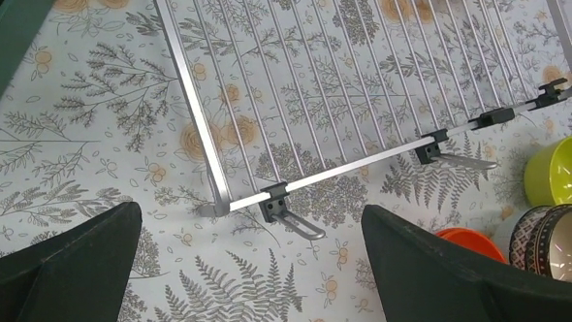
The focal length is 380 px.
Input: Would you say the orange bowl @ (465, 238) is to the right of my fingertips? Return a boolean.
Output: True
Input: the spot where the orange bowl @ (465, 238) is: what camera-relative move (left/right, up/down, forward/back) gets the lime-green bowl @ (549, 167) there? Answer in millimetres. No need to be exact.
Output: left 128 / down 69 / back 57
